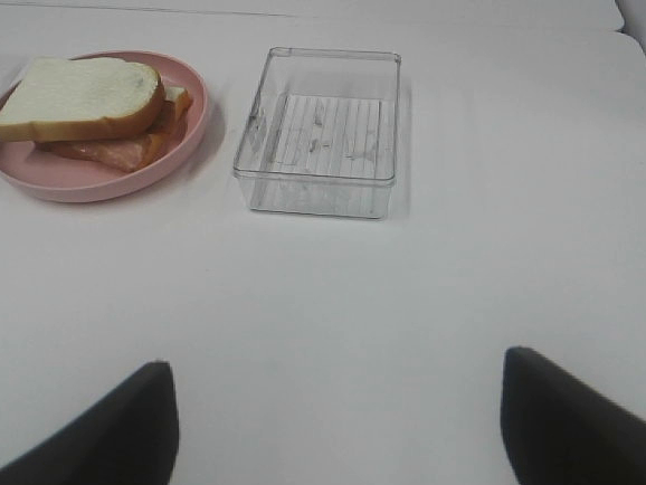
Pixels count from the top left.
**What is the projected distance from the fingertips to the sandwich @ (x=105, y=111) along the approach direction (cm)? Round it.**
about 40 centimetres

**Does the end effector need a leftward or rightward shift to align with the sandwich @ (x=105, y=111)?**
left

